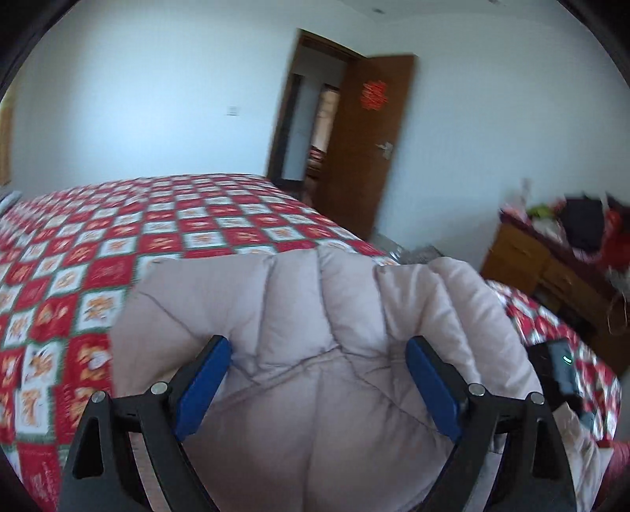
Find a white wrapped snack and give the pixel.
No white wrapped snack in view, so I can't say.
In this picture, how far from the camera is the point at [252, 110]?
Maybe 176 cm.
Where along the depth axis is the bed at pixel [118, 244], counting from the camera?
36 cm, roughly.
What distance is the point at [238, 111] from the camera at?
About 170 cm from the camera.
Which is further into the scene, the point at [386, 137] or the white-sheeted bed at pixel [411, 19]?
I'd need a view that shows the white-sheeted bed, and this one doesn't.
